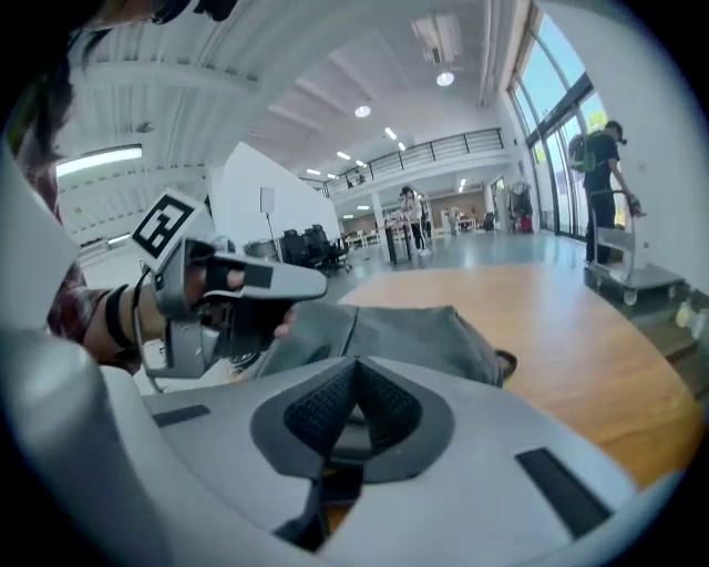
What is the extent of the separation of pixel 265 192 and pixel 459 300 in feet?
9.59

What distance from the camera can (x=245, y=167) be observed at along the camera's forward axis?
2548mm

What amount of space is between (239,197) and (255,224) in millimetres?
569

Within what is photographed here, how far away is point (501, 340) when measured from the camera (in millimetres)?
307

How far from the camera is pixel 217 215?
2060 millimetres

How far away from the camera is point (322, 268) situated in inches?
155.71

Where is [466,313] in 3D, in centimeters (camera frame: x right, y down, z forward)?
(32.7, 11.3, 44.7)

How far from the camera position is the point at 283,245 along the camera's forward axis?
3205 millimetres

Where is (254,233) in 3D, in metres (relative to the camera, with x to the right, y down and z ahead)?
(-1.944, -0.812, 2.775)

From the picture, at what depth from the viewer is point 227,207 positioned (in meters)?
2.23

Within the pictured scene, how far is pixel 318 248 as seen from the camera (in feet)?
11.34

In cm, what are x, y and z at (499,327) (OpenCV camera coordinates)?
(36.4, 13.1, 34.8)

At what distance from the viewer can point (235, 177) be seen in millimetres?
2341

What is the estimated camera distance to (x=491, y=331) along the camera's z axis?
345 millimetres
